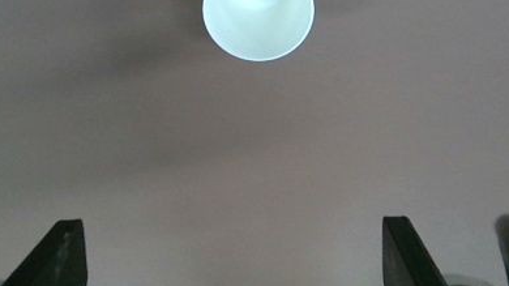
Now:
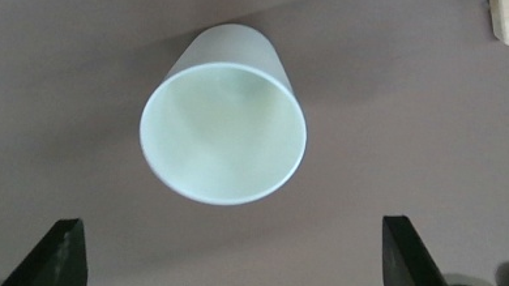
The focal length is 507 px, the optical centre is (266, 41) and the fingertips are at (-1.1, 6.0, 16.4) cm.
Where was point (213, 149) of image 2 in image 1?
[248, 23]
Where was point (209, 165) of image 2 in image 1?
[245, 32]
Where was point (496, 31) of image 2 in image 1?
out of view
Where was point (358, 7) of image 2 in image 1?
out of view
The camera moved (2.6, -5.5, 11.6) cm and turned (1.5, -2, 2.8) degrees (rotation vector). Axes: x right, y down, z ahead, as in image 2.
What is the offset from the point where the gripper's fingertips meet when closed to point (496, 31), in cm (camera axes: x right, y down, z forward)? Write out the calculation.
In image 1: out of view, so can't triangulate
Estimated depth ≈ 29.7 cm
Right of the camera = (x - centre x) × depth / focal length = (496 - 266) × 29.7 / 507 = 13.5 cm
Down from the camera = (y - centre y) × depth / focal length = (31 - 41) × 29.7 / 507 = -0.6 cm
Offset = (right, down, depth) - fingertips = (13.5, -0.6, 29.7) - (-1.1, 6.0, 16.4) = (14.6, -6.6, 13.3) cm
Between the fingers? no
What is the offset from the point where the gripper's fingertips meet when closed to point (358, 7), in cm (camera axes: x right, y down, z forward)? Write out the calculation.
In image 1: out of view, so can't triangulate
Estimated depth ≈ 29.7 cm
Right of the camera = (x - centre x) × depth / focal length = (358 - 266) × 29.7 / 507 = 5.4 cm
Down from the camera = (y - centre y) × depth / focal length = (7 - 41) × 29.7 / 507 = -2.0 cm
Offset = (right, down, depth) - fingertips = (5.4, -2.0, 29.7) - (-1.1, 6.0, 16.4) = (6.5, -8.0, 13.3) cm
Between the fingers? no
